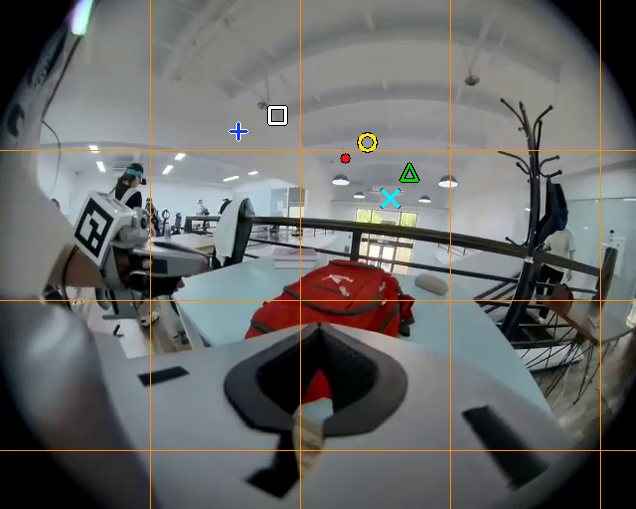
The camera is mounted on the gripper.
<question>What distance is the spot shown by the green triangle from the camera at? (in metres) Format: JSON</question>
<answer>{"estimate_m": 4.99}</answer>
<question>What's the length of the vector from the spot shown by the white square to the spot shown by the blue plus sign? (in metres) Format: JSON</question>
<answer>{"estimate_m": 1.13}</answer>
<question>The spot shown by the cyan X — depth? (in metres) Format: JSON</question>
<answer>{"estimate_m": 6.24}</answer>
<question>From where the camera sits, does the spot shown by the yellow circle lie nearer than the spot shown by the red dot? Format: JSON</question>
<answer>{"estimate": true}</answer>
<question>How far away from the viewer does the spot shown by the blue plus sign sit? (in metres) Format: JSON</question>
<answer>{"estimate_m": 2.77}</answer>
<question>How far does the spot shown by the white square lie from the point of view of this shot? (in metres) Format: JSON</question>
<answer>{"estimate_m": 3.08}</answer>
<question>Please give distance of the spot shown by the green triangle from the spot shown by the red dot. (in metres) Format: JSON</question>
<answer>{"estimate_m": 2.60}</answer>
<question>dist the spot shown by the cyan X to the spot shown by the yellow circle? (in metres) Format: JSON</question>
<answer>{"estimate_m": 2.99}</answer>
